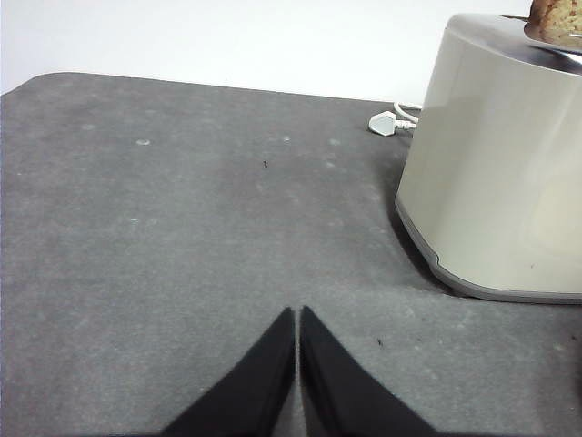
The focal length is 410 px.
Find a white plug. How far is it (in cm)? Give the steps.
Position in the image: (383, 123)
Edge pixels: (388, 111), (394, 133)
Apparent size = √((394 − 388)² + (133 − 111)²) = 23 px
Real size ≈ 3.2 cm
Depth = focal length × real size / apparent size = 410 × 3.2 / 23 = 57.0 cm
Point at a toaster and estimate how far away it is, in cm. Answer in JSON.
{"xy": [489, 195], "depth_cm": 26.8}
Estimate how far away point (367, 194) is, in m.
0.447
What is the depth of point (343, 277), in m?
0.325
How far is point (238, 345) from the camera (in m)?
0.260
